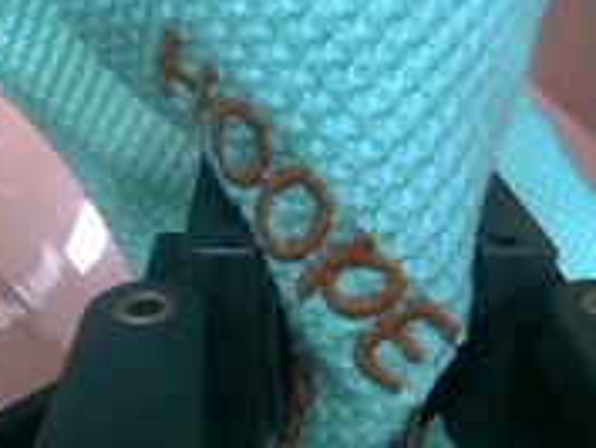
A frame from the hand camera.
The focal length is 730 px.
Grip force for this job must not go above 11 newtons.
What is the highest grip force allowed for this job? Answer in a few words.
11 newtons

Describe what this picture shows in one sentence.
A turquoise textured cloth with brown embroidered letters hangs between dark gripper parts in front of a shiny pink surface.

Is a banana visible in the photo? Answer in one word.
No

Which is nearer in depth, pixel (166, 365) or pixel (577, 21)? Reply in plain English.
The closer one is pixel (166, 365).

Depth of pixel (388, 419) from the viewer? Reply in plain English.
It's about 8.1 cm away.

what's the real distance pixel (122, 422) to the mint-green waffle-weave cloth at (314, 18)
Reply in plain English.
Approximately 4.2 cm.

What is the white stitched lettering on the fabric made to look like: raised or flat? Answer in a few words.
The lettering is brown, and raised.

